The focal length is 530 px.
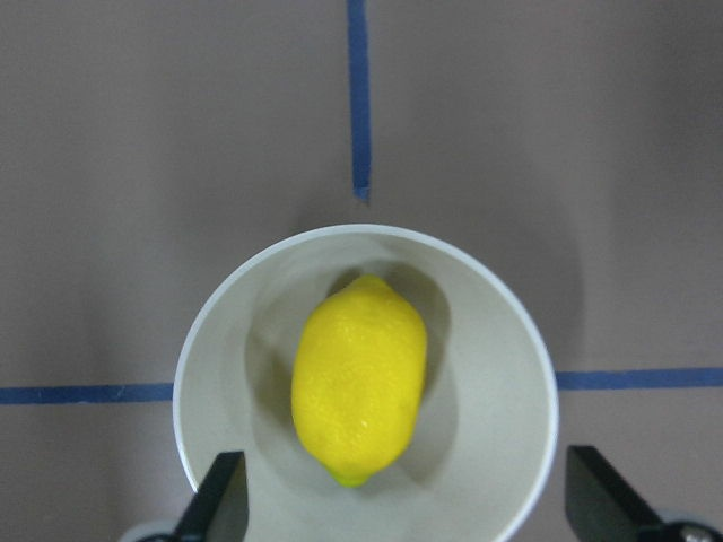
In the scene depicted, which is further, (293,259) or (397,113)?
(397,113)

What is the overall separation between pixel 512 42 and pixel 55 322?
296mm

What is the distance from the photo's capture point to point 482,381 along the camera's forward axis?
0.27 meters

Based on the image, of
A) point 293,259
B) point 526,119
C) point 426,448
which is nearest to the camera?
point 293,259

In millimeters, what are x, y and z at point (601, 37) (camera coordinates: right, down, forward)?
(119, -117, 262)

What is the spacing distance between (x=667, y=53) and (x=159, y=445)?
347 mm

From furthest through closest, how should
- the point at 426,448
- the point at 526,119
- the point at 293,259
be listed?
the point at 426,448 → the point at 526,119 → the point at 293,259

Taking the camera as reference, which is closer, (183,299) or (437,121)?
(437,121)

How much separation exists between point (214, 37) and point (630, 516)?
27.9cm

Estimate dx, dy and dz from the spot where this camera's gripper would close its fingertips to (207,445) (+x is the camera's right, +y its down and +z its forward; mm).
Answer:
(-88, 27, 95)

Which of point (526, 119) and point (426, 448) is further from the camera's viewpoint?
point (426, 448)

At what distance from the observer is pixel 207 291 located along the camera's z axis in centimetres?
29.7

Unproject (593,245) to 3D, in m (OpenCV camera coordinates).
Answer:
(0.120, -0.013, 0.274)

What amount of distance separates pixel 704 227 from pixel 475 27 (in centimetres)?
15.6

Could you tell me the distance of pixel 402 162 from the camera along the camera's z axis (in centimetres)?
27.8

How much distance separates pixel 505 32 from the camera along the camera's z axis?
10.47 inches

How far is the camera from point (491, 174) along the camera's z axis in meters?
0.28

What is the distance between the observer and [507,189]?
0.28 metres

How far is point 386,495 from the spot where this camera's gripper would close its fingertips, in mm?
131

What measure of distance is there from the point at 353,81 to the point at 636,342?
20.4 cm

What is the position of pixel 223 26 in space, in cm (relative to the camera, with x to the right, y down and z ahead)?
(-7.5, -13.0, 27.8)

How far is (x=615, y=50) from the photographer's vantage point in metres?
0.26

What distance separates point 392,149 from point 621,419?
191 millimetres

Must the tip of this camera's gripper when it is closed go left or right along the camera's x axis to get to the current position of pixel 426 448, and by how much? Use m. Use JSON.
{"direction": "right", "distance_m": 0.023}

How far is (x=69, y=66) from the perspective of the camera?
0.944 ft

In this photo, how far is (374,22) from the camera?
27.1 cm

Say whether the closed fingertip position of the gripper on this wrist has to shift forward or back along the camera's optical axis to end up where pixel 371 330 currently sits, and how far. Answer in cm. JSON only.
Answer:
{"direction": "forward", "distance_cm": 7.7}
